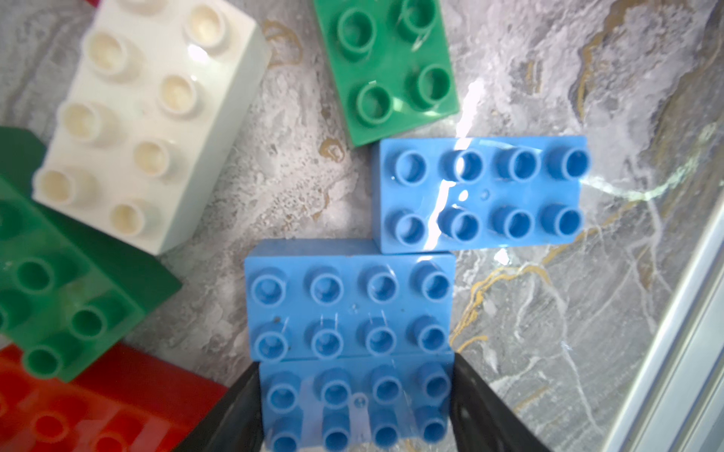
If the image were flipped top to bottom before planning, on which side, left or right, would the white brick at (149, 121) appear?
left
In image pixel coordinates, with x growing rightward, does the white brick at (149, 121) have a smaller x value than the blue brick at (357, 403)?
yes
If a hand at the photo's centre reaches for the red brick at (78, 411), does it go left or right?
left
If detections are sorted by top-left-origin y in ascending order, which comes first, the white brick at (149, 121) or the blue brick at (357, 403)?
the white brick
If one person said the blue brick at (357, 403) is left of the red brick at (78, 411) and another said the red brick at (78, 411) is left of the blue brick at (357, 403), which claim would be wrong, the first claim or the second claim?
the first claim
